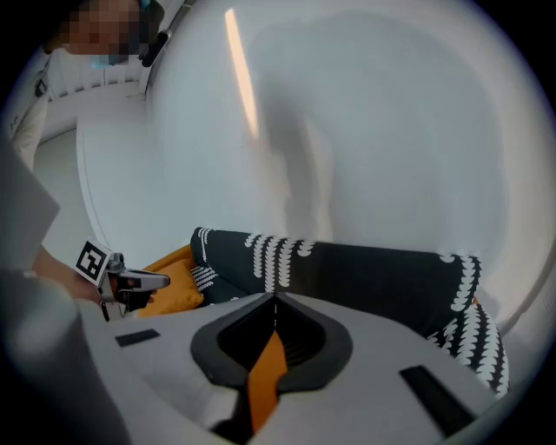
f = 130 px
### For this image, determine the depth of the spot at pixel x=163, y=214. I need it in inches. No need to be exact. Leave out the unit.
53

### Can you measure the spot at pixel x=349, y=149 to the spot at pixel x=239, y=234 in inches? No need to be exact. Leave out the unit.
21

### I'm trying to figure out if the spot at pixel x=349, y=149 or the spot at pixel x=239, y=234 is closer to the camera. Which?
spot at pixel x=349, y=149

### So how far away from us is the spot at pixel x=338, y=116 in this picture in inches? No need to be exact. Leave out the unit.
9

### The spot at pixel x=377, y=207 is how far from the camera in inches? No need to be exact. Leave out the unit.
10

